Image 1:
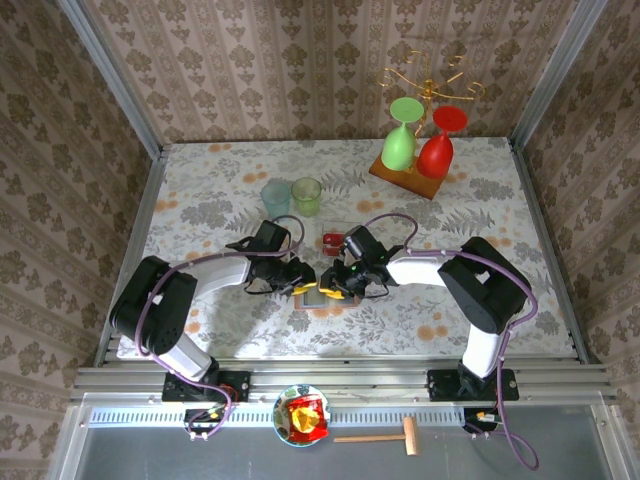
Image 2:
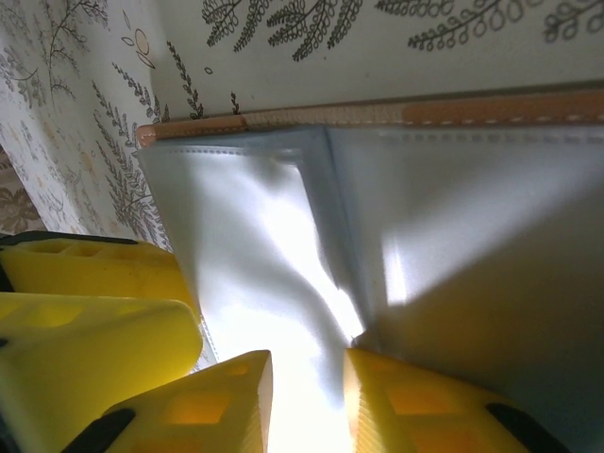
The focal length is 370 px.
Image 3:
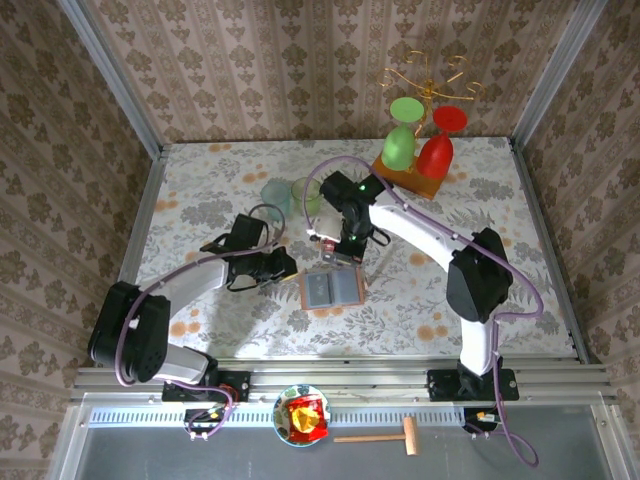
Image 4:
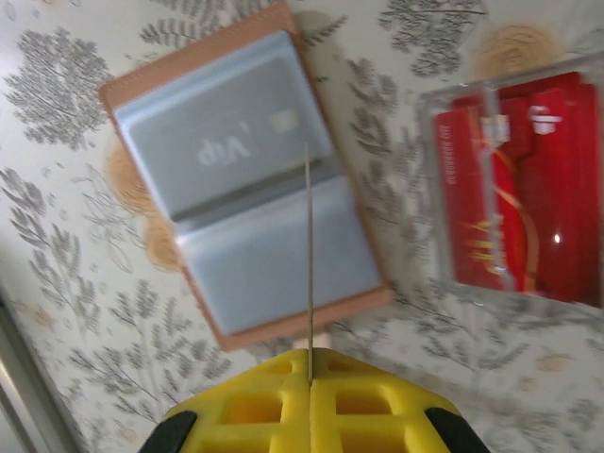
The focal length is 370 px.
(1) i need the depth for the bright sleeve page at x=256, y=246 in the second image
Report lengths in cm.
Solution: approx. 9.3 centimeters
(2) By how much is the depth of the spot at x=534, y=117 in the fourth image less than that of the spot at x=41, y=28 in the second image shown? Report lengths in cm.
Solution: 2.8 centimeters
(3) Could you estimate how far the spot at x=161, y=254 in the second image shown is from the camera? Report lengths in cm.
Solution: approx. 12.5 centimeters
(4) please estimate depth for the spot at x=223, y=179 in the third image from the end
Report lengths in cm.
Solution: approx. 8.8 centimeters
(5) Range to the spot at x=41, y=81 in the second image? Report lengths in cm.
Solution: approx. 20.2 centimeters
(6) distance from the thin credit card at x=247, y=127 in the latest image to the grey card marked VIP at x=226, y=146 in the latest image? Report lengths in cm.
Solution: approx. 1.4 centimeters
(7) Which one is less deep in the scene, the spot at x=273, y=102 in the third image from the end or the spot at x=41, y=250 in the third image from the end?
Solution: the spot at x=273, y=102 in the third image from the end
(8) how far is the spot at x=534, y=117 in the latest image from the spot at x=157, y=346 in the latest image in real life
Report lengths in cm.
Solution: approx. 23.1 centimeters
